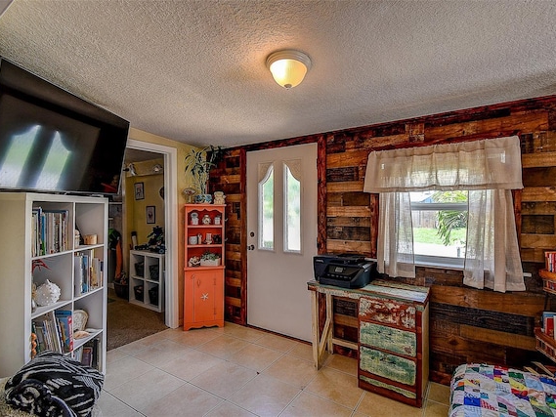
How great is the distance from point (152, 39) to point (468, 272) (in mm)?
2646

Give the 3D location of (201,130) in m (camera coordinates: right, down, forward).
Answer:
(-0.78, -0.80, 2.95)

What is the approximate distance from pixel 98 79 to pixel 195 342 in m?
2.61

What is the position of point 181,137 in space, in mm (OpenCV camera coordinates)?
(-1093, -808, 3265)

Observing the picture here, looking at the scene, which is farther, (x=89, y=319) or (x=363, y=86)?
(x=89, y=319)

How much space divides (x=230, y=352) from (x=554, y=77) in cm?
337

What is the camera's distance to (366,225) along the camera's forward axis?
2.76 metres

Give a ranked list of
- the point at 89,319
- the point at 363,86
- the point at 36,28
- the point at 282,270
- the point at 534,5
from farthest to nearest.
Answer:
the point at 282,270 → the point at 89,319 → the point at 363,86 → the point at 36,28 → the point at 534,5

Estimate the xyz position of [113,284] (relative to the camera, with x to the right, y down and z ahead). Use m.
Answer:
(-2.80, 1.30, 4.96)

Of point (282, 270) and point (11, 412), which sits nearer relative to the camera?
point (11, 412)

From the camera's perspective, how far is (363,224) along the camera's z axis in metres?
2.78

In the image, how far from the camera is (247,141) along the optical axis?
336 cm

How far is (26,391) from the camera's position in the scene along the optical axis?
1.22 meters

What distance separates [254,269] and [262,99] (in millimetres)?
2069

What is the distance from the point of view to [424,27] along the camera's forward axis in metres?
1.29

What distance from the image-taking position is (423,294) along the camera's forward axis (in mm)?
2211

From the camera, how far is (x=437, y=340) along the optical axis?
2392mm

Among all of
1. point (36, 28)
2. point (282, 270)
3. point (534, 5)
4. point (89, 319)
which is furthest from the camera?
point (282, 270)

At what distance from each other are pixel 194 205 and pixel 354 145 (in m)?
1.95

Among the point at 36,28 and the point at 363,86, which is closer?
the point at 36,28

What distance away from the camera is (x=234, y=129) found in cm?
290

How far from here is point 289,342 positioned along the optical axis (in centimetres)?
311

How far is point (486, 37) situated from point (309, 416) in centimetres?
248
